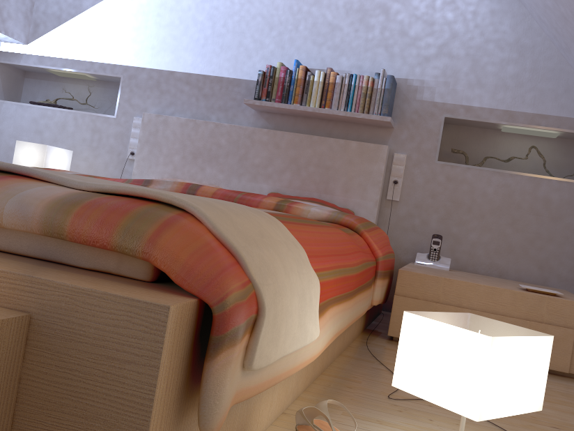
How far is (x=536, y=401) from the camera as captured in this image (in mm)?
1343

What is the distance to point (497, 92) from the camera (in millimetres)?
3625

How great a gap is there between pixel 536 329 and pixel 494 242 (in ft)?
3.37

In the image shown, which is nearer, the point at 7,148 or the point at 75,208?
the point at 75,208

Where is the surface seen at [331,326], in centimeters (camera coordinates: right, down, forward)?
(12, 30, 169)

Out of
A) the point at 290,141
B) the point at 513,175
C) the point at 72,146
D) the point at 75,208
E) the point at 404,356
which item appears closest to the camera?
the point at 75,208

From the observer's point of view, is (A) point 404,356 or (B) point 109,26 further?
(B) point 109,26

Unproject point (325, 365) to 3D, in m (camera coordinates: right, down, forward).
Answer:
(0.13, 0.51, 2.09)

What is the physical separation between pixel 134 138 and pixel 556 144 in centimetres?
276

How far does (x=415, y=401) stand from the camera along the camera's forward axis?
6.17ft

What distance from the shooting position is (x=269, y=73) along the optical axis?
12.5 feet

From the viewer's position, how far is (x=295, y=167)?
12.6ft

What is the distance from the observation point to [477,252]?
362 cm

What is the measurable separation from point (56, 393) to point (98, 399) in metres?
0.07

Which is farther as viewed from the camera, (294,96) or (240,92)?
(240,92)

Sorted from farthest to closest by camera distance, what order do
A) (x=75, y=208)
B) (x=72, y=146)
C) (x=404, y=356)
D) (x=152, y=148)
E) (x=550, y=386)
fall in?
(x=72, y=146) > (x=152, y=148) > (x=550, y=386) > (x=404, y=356) > (x=75, y=208)

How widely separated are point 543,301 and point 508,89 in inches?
58.6

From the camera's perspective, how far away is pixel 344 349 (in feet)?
8.03

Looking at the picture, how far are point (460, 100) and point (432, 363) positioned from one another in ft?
8.83

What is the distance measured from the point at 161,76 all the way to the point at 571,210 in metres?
2.74

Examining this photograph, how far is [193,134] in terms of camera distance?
4.02m

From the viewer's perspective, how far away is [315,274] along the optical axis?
146 cm

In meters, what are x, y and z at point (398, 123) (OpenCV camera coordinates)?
(0.69, -0.56, 3.78)
